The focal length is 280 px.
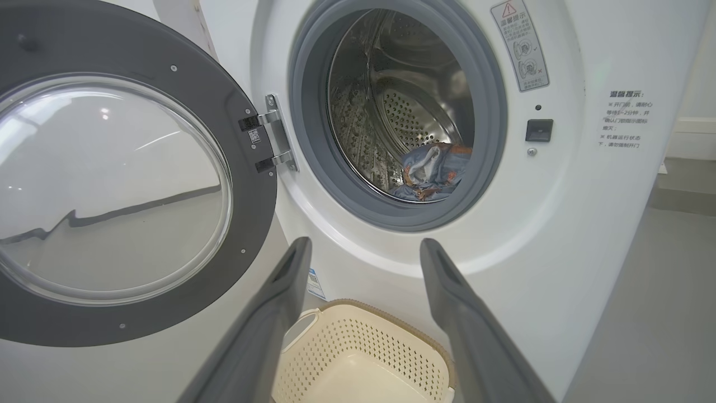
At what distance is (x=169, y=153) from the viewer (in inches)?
15.18

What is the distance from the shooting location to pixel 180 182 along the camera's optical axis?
0.408 m

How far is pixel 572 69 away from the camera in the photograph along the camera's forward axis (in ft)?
0.743

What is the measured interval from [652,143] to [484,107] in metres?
0.141

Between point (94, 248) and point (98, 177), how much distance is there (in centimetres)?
10.4

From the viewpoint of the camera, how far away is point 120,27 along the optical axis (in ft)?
1.071

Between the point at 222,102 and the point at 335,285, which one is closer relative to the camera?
the point at 222,102

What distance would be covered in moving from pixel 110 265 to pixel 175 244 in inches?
3.42

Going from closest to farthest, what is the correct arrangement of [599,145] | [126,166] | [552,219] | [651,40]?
1. [651,40]
2. [599,145]
3. [552,219]
4. [126,166]

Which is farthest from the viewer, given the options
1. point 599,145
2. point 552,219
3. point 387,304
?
point 387,304

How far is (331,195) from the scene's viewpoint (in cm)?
51.2

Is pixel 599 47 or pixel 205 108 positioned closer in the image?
pixel 599 47

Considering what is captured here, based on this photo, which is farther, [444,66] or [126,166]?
[444,66]

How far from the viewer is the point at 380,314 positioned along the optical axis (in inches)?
20.00

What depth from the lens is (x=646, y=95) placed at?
7.86 inches

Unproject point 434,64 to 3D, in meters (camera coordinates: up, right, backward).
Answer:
(0.301, 0.174, -0.600)

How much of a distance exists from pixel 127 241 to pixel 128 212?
4.5cm

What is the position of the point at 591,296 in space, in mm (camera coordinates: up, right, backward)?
(-109, 266, -299)

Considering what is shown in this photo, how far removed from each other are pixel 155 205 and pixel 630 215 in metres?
0.570

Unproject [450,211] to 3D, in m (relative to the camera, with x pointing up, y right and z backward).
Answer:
(-0.015, 0.131, -0.380)

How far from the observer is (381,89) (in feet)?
2.262

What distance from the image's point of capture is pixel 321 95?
478mm

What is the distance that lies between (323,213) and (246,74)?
28.2 cm
